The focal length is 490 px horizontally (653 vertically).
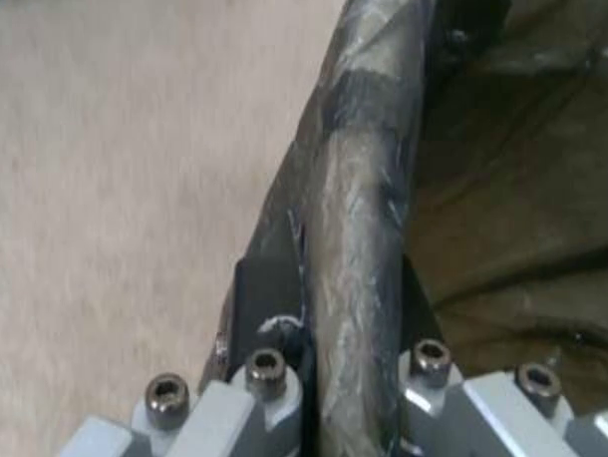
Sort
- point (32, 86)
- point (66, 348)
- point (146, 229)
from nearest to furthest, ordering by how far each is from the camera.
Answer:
point (66, 348)
point (146, 229)
point (32, 86)

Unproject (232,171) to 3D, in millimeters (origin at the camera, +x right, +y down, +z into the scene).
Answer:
(-69, -41, 470)

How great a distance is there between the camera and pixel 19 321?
378 millimetres

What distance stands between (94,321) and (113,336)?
2.0 centimetres

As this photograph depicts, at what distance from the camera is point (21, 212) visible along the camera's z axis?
0.423 meters

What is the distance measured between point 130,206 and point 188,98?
114 millimetres

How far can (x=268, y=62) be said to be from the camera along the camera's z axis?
534 mm

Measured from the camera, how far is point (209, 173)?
0.467 m

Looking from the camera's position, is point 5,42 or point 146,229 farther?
point 5,42

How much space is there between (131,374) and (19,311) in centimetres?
10.5

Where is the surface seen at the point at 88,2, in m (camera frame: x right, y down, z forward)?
(-0.247, -0.194, 0.545)

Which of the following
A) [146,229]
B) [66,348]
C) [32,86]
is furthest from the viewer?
[32,86]

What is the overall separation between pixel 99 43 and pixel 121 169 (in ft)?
0.447

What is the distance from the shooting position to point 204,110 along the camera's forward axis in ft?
1.638

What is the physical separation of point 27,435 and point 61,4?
37.1cm

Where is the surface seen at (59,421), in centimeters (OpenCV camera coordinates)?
(-18.4, 10.9, 34.9)

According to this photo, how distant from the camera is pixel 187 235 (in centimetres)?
43.4

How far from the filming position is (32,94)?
481mm

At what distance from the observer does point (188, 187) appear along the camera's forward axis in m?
0.457

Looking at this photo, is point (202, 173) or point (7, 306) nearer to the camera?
point (7, 306)

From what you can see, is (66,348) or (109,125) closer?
(66,348)

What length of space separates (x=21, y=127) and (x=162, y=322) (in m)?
0.223

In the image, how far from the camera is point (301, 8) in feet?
1.875
